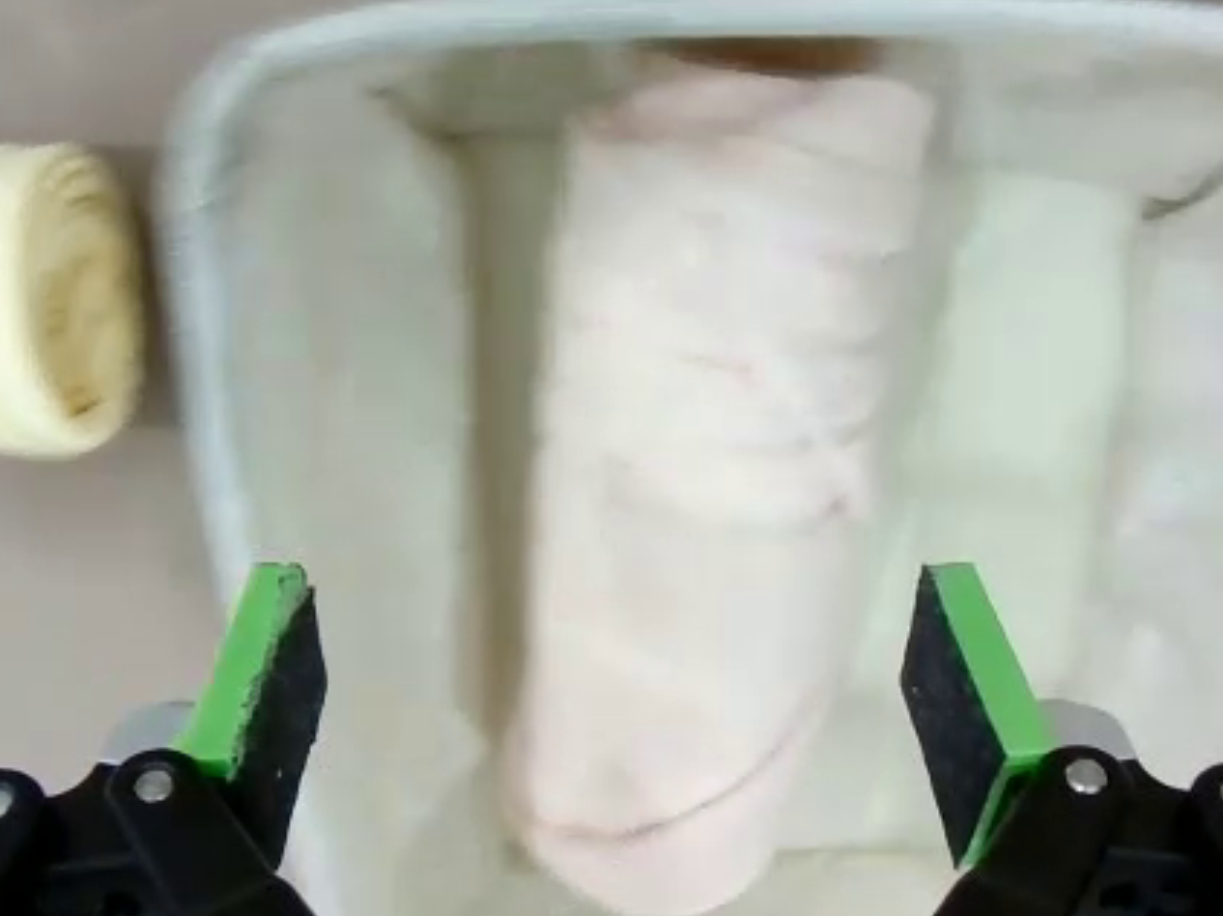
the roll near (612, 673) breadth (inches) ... 3
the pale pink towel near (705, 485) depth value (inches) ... 8
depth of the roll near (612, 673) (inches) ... 9
